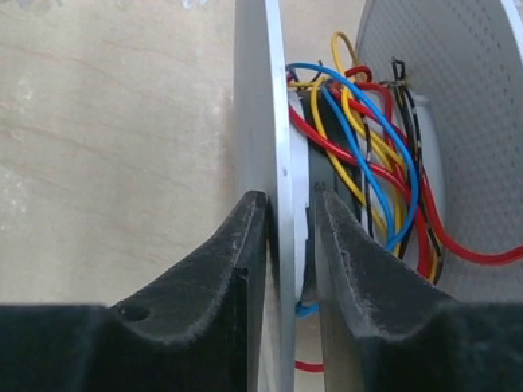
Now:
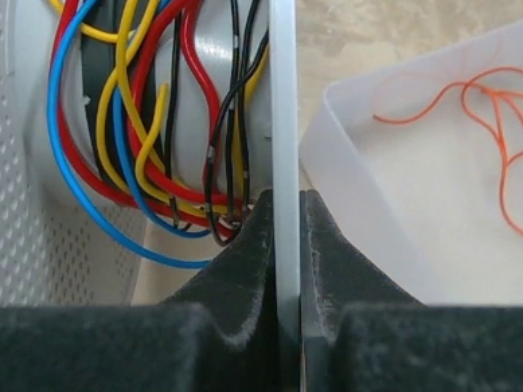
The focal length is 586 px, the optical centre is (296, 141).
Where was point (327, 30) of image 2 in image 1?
hidden
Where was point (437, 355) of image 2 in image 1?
on the gripper
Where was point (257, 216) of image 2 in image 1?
on the gripper
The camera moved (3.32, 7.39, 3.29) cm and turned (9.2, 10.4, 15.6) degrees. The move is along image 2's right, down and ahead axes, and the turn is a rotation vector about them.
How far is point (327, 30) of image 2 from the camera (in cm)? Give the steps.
Match in image 1: hidden, so can't triangulate
Depth ≈ 34.7 cm
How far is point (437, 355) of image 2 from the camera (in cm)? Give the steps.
Match in image 1: it moves with the camera, so can't triangulate
Depth ≈ 3.2 cm
